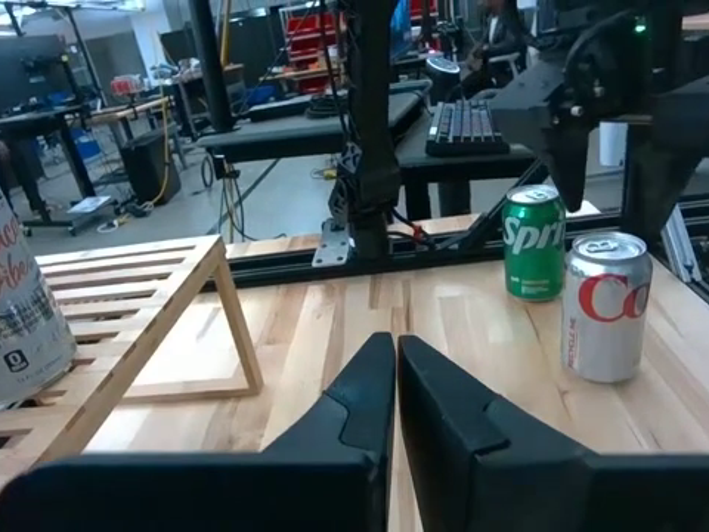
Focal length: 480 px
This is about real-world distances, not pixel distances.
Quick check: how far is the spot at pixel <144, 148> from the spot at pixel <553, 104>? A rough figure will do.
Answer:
4188 millimetres
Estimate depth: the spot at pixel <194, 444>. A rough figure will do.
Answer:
433 millimetres
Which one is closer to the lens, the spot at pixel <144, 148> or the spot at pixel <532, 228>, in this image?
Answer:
the spot at pixel <532, 228>
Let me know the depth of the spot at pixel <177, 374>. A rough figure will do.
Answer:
533 millimetres
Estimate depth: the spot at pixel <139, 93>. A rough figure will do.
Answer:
4531 millimetres
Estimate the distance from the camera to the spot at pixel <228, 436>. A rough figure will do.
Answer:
436 millimetres
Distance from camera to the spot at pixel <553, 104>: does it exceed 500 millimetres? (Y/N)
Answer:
N
